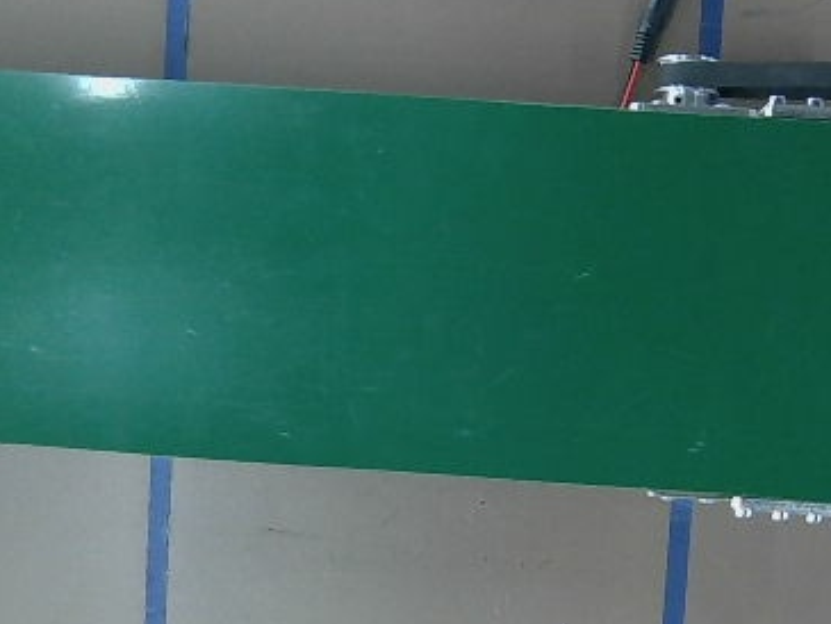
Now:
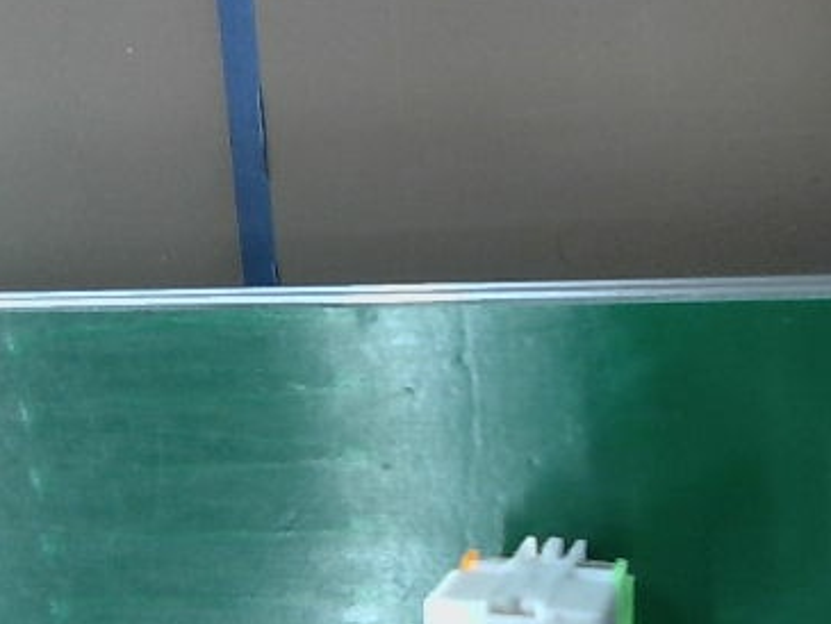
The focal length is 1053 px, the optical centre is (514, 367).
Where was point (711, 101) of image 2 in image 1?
[436, 42]
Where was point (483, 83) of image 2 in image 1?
[316, 17]
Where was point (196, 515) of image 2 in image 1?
[147, 198]
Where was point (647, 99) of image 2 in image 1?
[404, 37]
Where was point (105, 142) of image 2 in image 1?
[81, 22]
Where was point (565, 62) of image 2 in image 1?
[362, 12]
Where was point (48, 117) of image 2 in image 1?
[45, 3]
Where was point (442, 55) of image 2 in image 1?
out of view
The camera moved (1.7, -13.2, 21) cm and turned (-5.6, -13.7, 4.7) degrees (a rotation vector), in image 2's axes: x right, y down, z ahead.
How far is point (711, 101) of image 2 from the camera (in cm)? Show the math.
Same point in image 1: (436, 42)
Lens distortion: small
Without the rotation = (436, 42) rotated by (5.6, 13.7, -4.7) degrees = (659, -81)
Parallax in y = -81 - 101 = -182 px
Pixels from centre = -81 - 367 = -448 px
Depth = (focal length * move down - pixels from centre * move ahead) / parallax = (1053 * (-13.2) - (-448) * 21) / (-182) = (-13899.6 - (-9408)) / (-182) = -4491.6 / (-182) = 24.7 cm
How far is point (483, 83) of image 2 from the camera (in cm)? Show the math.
Same point in image 1: (316, 17)
Lens distortion: small
Without the rotation = (316, 17) rotated by (5.6, 13.7, -4.7) degrees = (535, -86)
Parallax in y = -86 - 83 = -169 px
Pixels from centre = -86 - 367 = -453 px
Depth = (focal length * move down - pixels from centre * move ahead) / parallax = (1053 * (-13.2) - (-453) * 21) / (-169) = (-13899.6 - (-9513)) / (-169) = -4386.6 / (-169) = 26.0 cm
